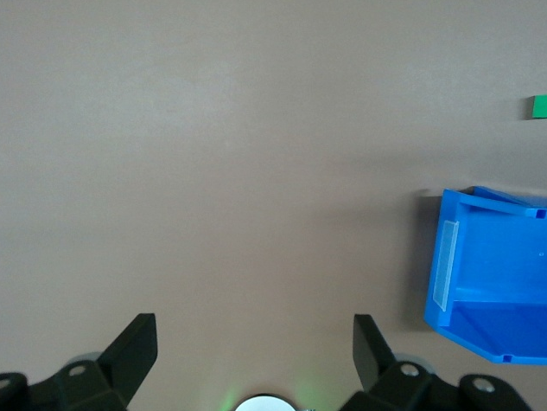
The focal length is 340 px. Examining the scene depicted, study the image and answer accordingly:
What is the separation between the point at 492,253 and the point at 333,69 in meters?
0.432

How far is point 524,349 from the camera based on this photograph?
504 millimetres

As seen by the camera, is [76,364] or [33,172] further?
[33,172]

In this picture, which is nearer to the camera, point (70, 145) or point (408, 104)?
point (408, 104)

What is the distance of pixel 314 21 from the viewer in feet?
1.710

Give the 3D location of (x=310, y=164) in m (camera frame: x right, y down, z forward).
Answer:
(0.063, -0.069, 0.574)

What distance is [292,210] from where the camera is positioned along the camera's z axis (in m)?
0.594

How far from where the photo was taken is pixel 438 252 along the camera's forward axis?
0.562 metres

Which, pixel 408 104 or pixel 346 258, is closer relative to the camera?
pixel 408 104

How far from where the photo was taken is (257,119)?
1.839 feet

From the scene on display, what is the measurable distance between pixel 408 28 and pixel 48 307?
82.6 centimetres

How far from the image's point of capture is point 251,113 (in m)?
0.559

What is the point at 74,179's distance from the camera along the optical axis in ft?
1.966

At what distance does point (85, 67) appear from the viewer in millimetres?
554

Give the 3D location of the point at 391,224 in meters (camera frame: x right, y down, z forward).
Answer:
(0.210, 0.034, 0.592)

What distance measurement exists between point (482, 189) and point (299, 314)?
0.393 metres

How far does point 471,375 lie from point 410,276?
555 mm
